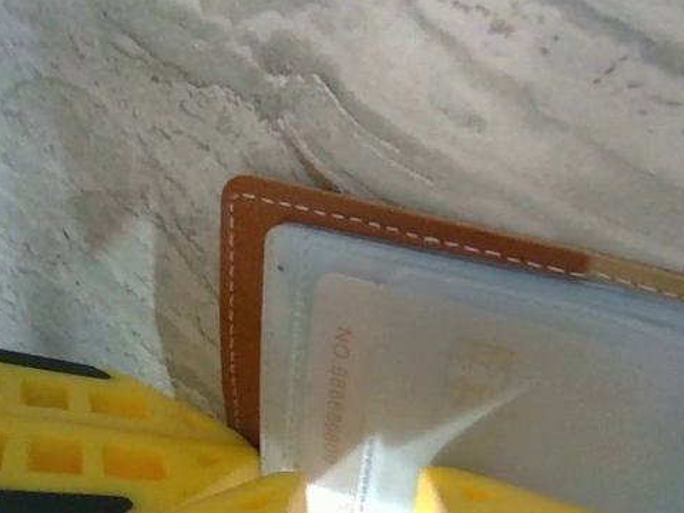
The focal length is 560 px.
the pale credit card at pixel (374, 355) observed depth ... 9 centimeters
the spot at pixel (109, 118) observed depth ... 11 centimeters
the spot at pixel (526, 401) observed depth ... 8 centimeters
